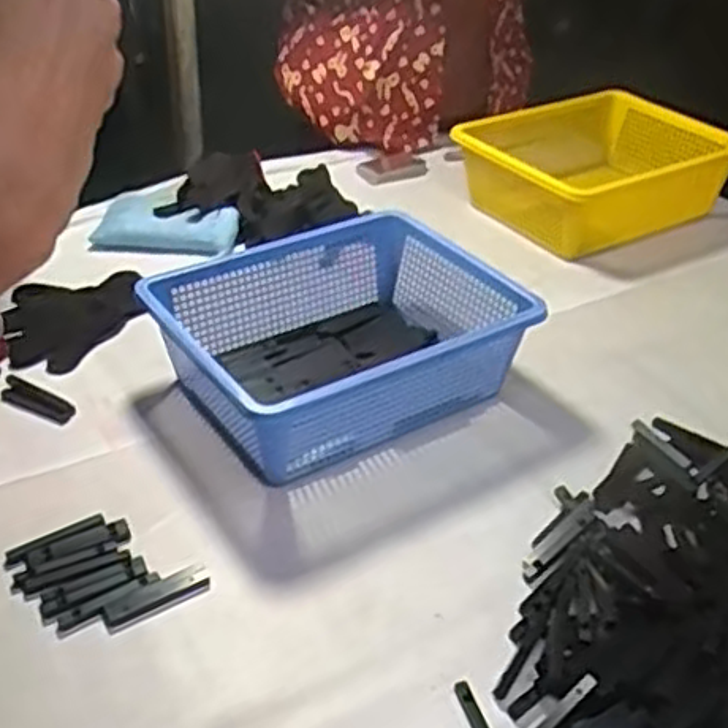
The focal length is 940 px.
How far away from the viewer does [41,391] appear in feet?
2.875

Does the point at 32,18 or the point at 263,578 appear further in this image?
the point at 263,578

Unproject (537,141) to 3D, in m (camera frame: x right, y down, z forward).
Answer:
(0.263, -0.337, 1.421)

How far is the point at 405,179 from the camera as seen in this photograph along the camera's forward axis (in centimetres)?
139.2

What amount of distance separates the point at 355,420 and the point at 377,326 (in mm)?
218

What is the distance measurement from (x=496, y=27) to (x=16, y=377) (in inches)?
36.62

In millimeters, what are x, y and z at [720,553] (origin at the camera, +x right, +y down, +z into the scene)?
(264, 140, 706)

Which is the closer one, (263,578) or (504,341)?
(263,578)

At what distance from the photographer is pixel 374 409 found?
2.629 feet

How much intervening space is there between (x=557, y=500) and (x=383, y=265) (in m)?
0.358

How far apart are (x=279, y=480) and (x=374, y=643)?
18.2 cm

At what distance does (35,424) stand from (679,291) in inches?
29.46

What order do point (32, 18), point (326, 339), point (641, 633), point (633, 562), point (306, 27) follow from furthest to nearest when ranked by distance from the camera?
point (306, 27)
point (326, 339)
point (633, 562)
point (641, 633)
point (32, 18)

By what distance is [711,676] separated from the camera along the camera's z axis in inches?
24.07

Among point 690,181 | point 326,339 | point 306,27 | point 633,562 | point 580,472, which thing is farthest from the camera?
point 306,27

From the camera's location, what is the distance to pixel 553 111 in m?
1.410

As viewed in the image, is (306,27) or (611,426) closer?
(611,426)

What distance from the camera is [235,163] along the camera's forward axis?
49.65 inches

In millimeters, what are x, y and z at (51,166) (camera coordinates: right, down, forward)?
(-91, -58, 271)

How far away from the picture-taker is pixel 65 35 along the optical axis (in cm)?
28.8

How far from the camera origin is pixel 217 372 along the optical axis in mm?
760

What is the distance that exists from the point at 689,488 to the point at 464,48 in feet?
2.864

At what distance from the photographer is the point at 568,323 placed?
3.368 feet
